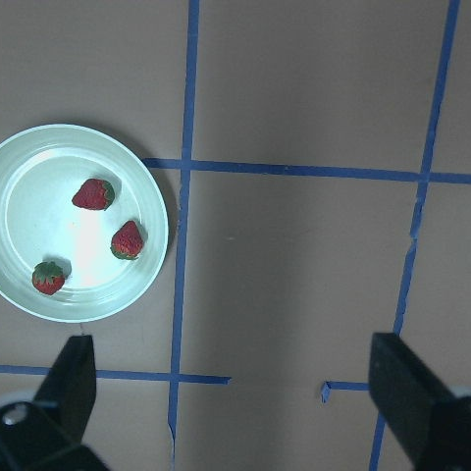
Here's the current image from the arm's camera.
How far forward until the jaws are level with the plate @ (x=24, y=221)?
Roughly 0.304 m.
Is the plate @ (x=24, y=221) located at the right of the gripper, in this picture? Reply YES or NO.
NO.
